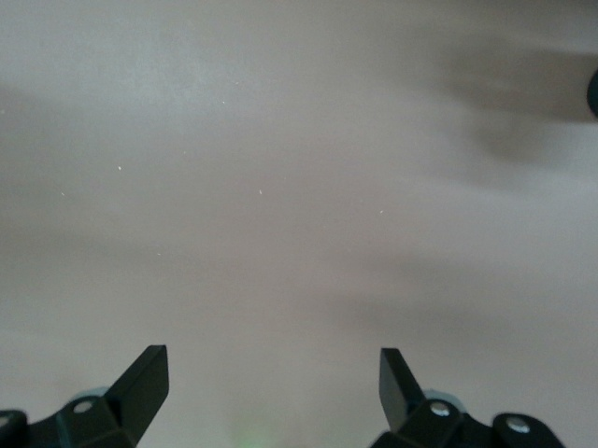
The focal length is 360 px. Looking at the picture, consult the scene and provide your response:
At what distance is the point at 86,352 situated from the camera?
623 mm

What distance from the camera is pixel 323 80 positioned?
531mm

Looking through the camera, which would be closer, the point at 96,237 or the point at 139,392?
the point at 139,392

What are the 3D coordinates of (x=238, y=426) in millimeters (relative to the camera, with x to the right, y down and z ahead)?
(-114, 365, 652)

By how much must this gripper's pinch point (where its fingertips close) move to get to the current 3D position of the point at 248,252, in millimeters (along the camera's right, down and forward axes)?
(-75, -16, 421)

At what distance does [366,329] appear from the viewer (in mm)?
612

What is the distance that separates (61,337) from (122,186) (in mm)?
293

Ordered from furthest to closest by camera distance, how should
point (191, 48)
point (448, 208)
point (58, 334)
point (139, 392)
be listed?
1. point (58, 334)
2. point (448, 208)
3. point (191, 48)
4. point (139, 392)

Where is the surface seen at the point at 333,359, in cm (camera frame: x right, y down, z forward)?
(5.5, 23.3, 62.4)

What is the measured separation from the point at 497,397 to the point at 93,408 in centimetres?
71.8

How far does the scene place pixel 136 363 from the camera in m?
0.134

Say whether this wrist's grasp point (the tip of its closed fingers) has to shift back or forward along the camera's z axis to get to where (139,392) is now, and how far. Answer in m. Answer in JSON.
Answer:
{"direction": "back", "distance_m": 0.040}

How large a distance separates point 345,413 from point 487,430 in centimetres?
61.3

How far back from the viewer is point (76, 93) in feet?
1.758

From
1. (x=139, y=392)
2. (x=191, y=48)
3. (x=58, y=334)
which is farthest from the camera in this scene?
(x=58, y=334)

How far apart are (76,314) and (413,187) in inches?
23.50

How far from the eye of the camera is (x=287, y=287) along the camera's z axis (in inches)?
23.49

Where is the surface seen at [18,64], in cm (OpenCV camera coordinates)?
(-41.7, -23.7, 52.8)

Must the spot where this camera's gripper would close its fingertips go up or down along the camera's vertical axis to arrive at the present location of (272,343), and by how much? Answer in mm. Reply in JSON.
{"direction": "down", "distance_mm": 142}

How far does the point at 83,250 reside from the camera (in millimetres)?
585

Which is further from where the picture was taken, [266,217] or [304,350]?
[304,350]

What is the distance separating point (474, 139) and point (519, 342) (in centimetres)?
35.7

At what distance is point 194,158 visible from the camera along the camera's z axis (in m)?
0.555

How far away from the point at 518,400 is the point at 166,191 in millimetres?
704

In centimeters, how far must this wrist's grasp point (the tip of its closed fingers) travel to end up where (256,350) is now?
48.7

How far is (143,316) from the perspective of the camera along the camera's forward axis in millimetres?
609
